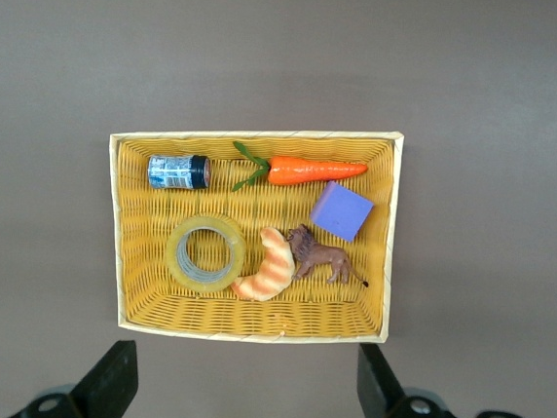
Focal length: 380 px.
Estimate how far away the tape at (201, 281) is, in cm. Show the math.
Actual span ≈ 11.1 cm
Opposite edges: (166, 253), (244, 253)
Apparent span = 244 - 166 = 78 px
Distance = focal length · actual span / apparent span = 380 · 11.1 / 78 = 54.1 cm
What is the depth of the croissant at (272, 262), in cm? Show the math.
Actual span ≈ 10.2 cm
Opposite edges: (252, 298), (285, 240)
Apparent span = √((285 - 252)² + (298 - 240)²) = 67 px
Distance = focal length · actual span / apparent span = 380 · 10.2 / 67 = 57.9 cm
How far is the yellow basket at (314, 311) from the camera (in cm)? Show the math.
Actual span ≈ 37.8 cm
Opposite edges: (115, 237), (392, 237)
Apparent span = 392 - 115 = 277 px
Distance = focal length · actual span / apparent span = 380 · 37.8 / 277 = 51.9 cm
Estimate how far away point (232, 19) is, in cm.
53.5
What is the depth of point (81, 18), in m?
0.542
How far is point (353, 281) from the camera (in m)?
0.573
